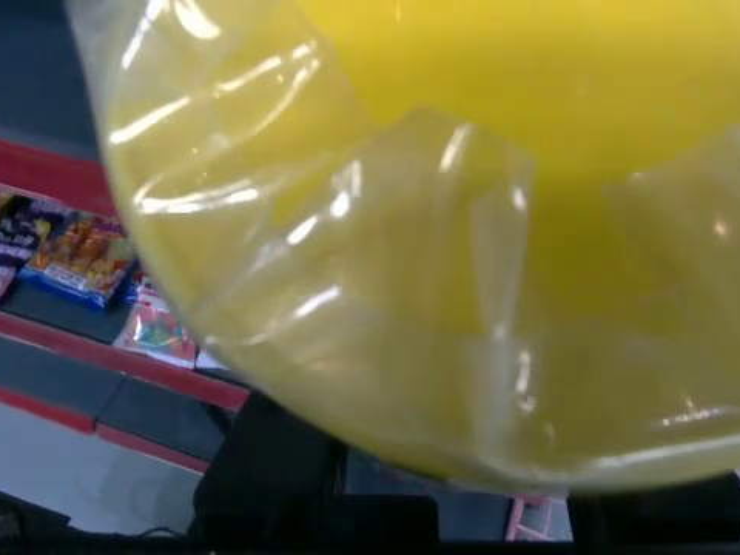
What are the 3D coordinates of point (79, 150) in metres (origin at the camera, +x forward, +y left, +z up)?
(0.366, 0.204, 0.089)

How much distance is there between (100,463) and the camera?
1154mm

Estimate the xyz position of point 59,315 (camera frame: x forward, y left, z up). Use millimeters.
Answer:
(777, 461, -56)

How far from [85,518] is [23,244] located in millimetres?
629

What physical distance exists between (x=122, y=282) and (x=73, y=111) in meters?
0.442

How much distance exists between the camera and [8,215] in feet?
2.914

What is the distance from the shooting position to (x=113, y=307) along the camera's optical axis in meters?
0.776

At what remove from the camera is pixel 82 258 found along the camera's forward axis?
800mm

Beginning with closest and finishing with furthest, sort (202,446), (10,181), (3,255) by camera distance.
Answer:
(10,181)
(3,255)
(202,446)

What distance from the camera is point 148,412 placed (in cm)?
111.2

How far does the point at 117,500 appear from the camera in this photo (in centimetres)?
111.3

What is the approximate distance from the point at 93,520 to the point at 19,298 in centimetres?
57.5

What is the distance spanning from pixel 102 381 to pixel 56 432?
179 mm

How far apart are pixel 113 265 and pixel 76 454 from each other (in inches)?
24.42

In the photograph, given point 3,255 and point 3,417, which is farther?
point 3,417

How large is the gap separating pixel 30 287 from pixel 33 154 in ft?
1.724

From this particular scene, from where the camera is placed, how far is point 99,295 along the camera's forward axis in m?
0.766

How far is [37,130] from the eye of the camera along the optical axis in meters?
0.382

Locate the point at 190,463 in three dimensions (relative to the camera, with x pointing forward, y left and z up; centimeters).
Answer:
(108.7, 37.8, -39.3)

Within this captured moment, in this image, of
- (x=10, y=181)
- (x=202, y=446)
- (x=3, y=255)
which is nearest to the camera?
(x=10, y=181)

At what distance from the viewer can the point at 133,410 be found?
1.117 metres

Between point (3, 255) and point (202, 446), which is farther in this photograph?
point (202, 446)

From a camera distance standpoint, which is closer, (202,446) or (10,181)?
(10,181)
